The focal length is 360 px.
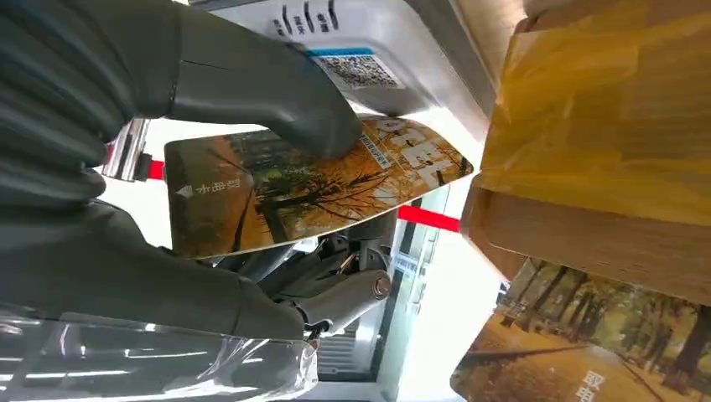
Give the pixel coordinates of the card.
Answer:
(319, 188)

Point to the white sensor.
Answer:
(386, 50)

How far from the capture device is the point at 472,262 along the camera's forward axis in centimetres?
364.5
